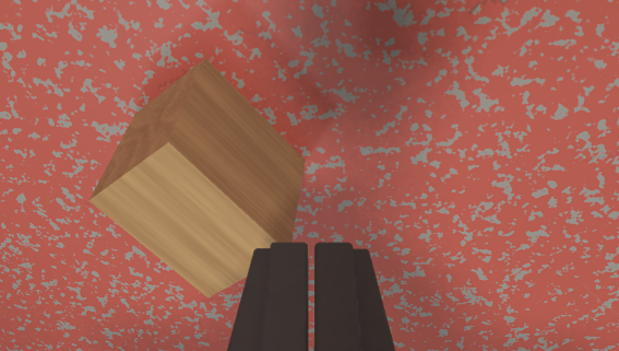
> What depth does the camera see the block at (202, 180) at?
~12.9 centimeters
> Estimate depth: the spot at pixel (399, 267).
~18.2 centimeters
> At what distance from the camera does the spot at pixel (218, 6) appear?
~14.2 centimeters
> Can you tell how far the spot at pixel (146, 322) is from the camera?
~20.7 centimeters
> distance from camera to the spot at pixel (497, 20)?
~13.8 centimeters
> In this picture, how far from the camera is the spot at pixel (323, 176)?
~16.6 centimeters
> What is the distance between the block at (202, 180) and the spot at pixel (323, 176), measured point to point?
~4.4 centimeters
